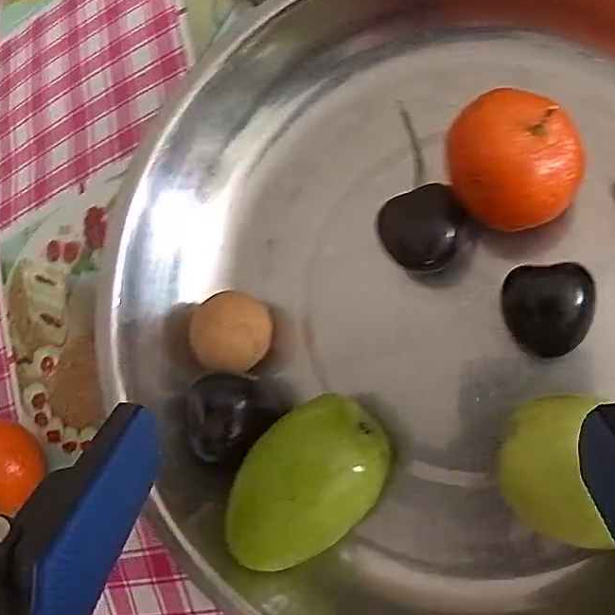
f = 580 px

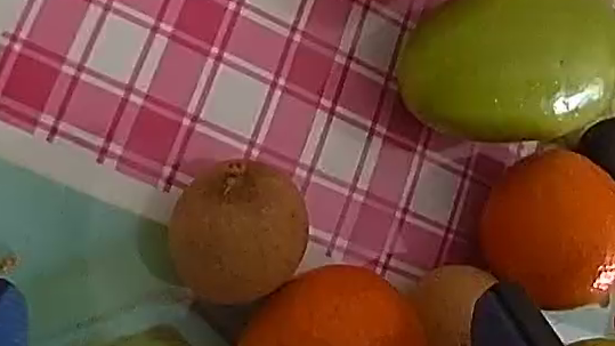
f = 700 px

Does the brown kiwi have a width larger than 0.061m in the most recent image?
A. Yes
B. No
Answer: B
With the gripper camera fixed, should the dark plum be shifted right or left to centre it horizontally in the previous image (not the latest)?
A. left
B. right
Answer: A
